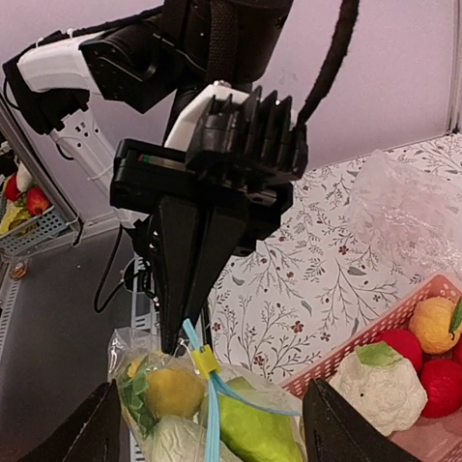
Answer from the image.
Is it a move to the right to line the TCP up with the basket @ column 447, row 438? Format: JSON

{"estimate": true}

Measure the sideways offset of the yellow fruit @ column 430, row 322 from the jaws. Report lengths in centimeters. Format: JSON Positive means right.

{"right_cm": 27.8}

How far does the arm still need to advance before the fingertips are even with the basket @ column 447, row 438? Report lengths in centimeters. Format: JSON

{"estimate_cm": 7.7}

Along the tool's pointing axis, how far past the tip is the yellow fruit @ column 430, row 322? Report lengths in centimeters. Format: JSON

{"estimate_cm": 19.0}

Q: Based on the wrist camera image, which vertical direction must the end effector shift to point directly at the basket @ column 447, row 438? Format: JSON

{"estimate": "down"}

